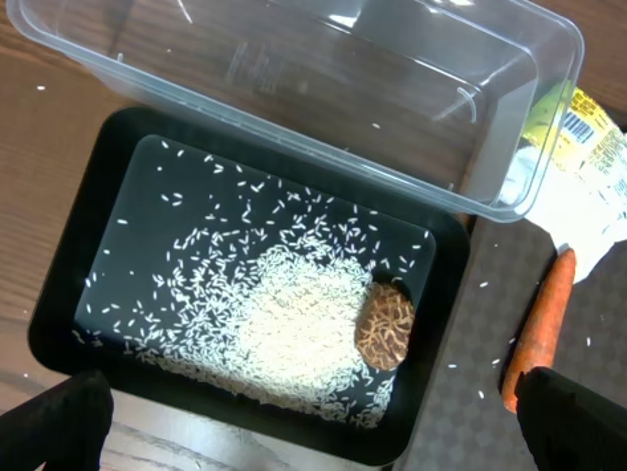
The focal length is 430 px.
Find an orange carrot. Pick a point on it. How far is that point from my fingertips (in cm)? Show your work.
Where the fingertips would meet: at (312, 391), depth ~ 9.5 cm
Orange carrot: at (541, 332), depth ~ 33.3 cm
Ahead = object depth - fingertip depth = 33.3 - 9.5 = 23.8 cm
Right of the fingertips ~ 17.6 cm
Down from the fingertips ~ 3.9 cm
Straight-line distance = sqrt(ahead**2 + right**2 + down**2) = sqrt(23.8**2 + 17.6**2 + 3.9**2) = 29.9 cm
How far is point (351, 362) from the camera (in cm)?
33.6
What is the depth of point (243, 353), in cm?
32.9
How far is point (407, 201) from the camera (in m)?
0.326
